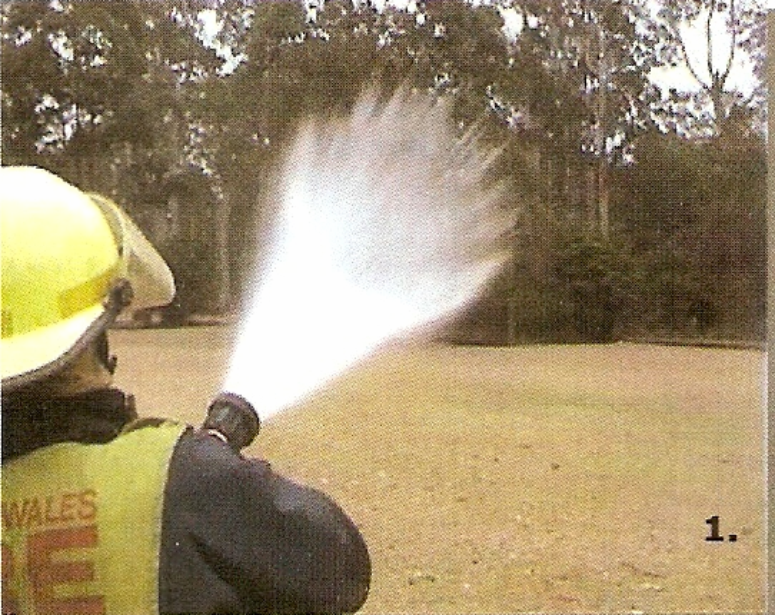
(1) Need depth of the hose nozzle at (233, 419) from the camera. (Unit: meters) Return JSON.
Solution: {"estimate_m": 2.56}
(2) Depth reading at the point at (689, 0)? (Unit: meters) Return JSON.
Solution: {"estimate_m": 2.62}
(3) Check: the point at (409, 306) nearer than 1 metre to camera? Return JSON.
Solution: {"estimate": false}
(4) What is the direct line distance between the hose nozzle at (233, 419) and the point at (225, 451)? (Unit: meters) Return JSON.
Solution: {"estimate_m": 0.07}
(5) Distance of the point at (225, 451) from the lens? (Unit: meters) Return JSON.
Solution: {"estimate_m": 2.51}
